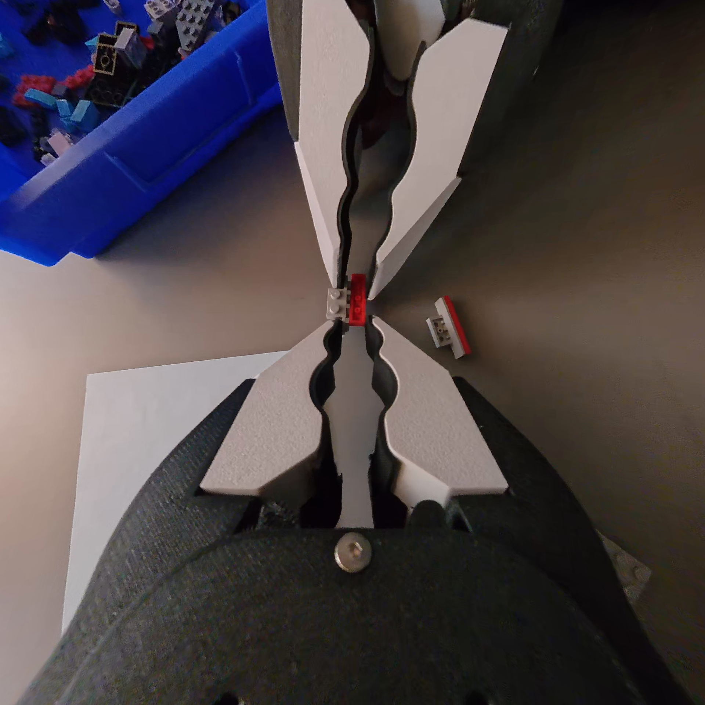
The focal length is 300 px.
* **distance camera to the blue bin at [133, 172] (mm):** 146
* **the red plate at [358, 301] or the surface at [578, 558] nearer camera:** surface at [578, 558]
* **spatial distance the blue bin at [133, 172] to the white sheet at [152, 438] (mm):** 135
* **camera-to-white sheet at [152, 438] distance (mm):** 155
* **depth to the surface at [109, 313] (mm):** 174
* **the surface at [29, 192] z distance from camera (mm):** 130
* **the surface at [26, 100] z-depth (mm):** 201
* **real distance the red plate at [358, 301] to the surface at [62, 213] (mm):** 146
